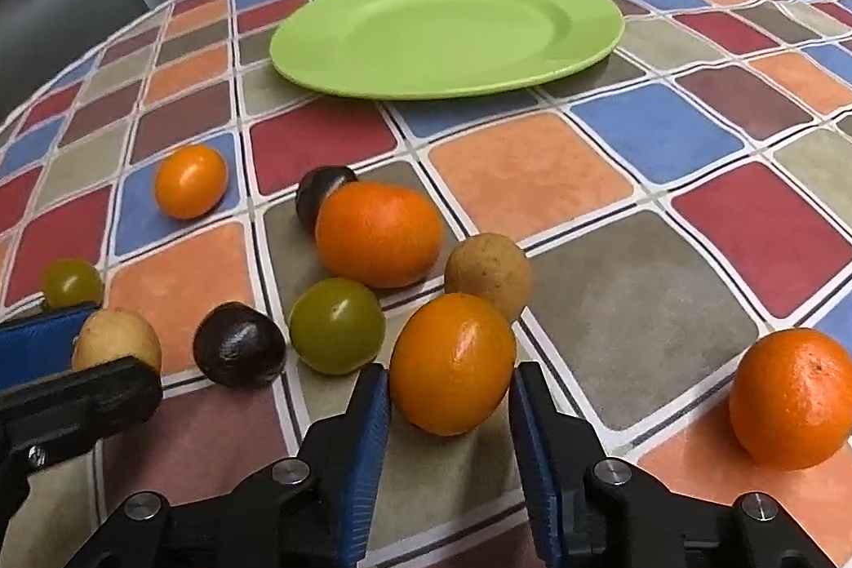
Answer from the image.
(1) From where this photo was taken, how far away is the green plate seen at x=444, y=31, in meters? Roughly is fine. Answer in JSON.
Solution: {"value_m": 0.30}
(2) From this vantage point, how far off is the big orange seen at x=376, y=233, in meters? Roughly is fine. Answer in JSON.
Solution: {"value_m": 0.14}
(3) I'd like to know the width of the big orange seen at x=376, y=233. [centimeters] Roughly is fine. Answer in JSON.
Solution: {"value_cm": 4}
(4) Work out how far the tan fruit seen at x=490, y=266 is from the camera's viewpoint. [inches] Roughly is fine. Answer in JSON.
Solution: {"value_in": 5}
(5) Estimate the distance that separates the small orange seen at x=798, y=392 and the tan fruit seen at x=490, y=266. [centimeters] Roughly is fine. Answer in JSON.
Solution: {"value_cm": 9}
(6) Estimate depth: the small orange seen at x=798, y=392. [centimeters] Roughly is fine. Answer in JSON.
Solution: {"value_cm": 10}
